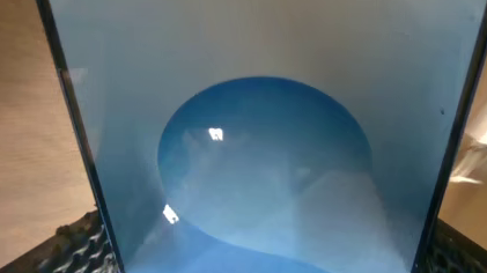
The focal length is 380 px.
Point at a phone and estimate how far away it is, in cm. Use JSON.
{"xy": [268, 27], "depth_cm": 6.4}
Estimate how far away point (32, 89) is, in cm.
12.2
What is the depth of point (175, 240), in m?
0.09
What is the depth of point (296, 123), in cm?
7.2
